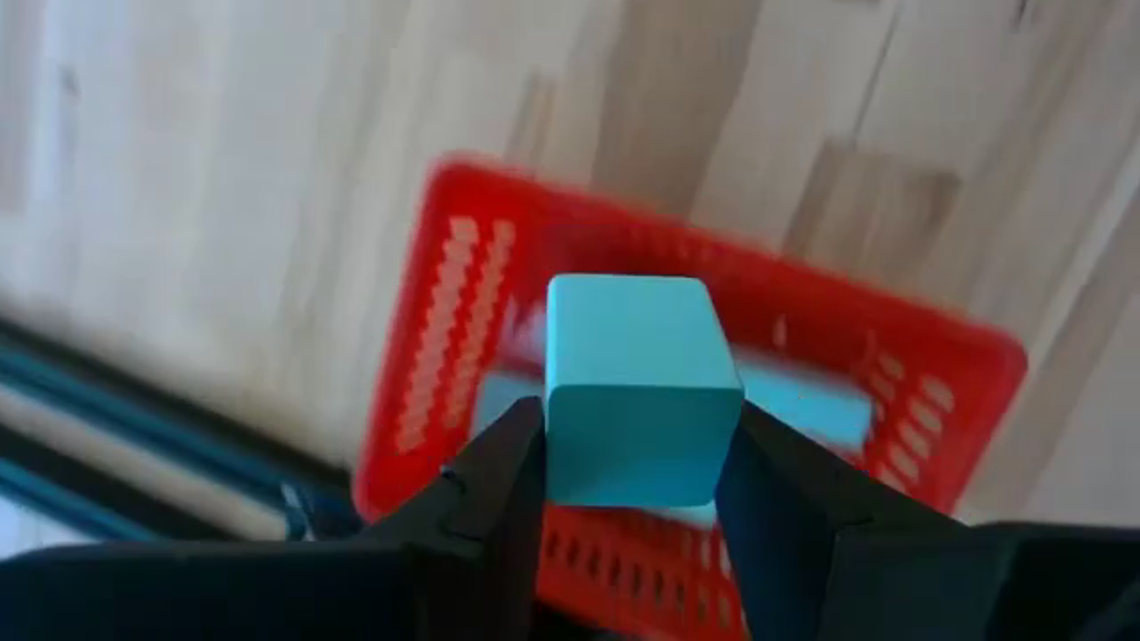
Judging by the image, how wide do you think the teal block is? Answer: around 2.9 cm
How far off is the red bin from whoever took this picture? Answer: around 15.2 cm
